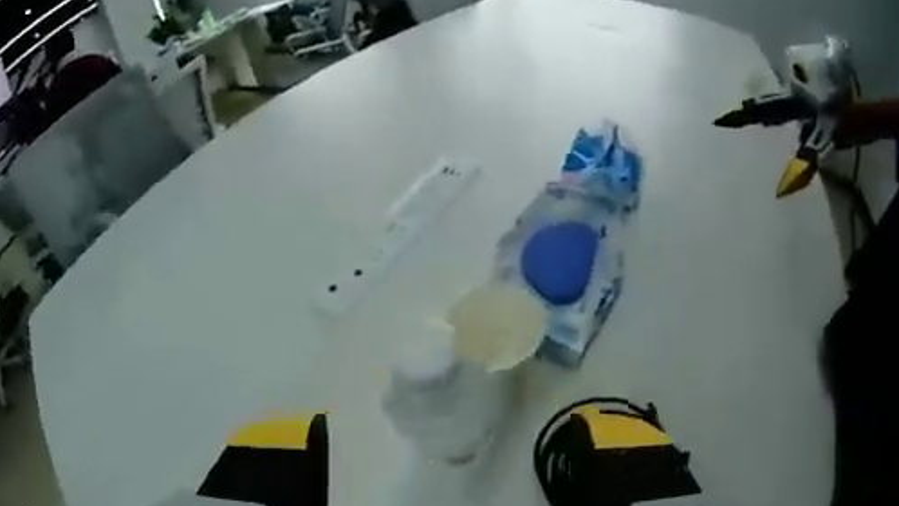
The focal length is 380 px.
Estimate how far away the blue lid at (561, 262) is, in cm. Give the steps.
Actual span ≈ 7.3 cm
Edges: (522, 253), (591, 270)
Span in pixels = √((591 − 522)² + (270 − 253)²) = 71 px
Distance from the camera = focal length × actual span ÷ span in pixels = 380 × 7.3 ÷ 71 = 39.1 cm
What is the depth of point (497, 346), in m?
0.268
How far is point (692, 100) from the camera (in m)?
0.627
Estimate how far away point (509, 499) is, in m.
0.250
